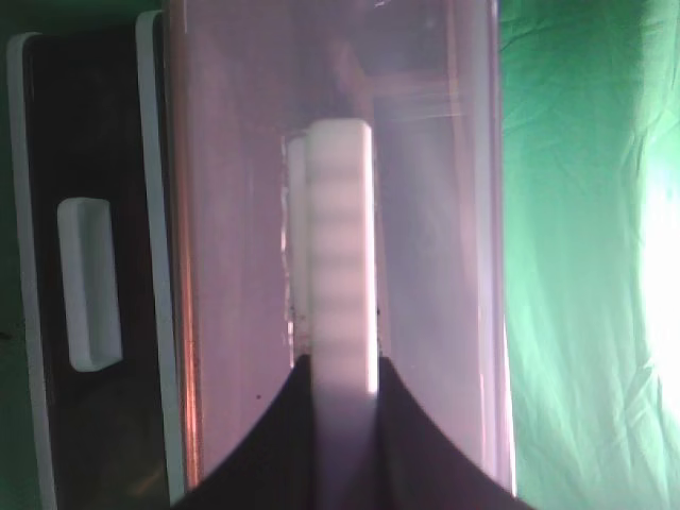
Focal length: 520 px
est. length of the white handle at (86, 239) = 97 millimeters
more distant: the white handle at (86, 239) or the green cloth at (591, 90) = the green cloth
